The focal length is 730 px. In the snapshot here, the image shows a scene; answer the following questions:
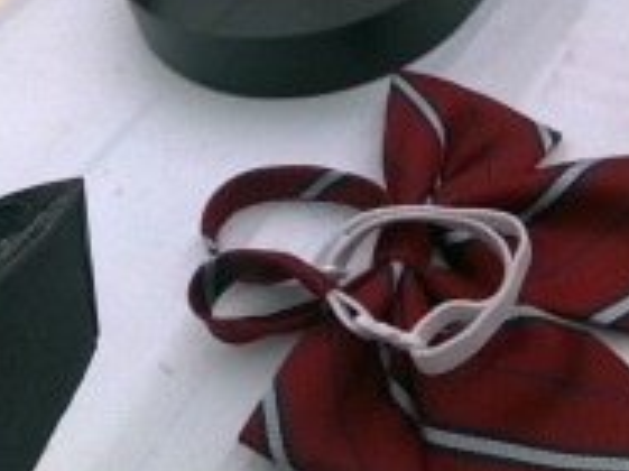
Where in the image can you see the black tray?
(267, 35)

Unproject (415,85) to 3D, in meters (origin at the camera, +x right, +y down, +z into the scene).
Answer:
(0.032, -0.048, 0.233)

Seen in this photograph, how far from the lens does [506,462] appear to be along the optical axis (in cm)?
17.5

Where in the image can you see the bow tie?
(469, 338)

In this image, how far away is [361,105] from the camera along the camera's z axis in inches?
10.11

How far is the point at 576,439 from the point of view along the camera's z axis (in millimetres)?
176

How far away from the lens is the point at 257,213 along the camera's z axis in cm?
24.0

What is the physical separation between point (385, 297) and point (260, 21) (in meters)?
0.143

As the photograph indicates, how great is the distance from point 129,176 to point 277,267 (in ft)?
0.283

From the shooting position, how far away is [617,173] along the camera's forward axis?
0.678 ft

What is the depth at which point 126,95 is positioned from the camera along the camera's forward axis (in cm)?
28.1

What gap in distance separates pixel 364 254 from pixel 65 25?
7.22 inches

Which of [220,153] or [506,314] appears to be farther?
[220,153]

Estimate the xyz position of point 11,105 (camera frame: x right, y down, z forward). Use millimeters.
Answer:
(-122, -52, 289)

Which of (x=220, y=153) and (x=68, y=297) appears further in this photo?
(x=220, y=153)

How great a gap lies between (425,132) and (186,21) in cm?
12.7

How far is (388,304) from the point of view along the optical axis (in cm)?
19.7

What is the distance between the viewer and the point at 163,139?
0.265 meters

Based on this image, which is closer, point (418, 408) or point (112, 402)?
point (418, 408)
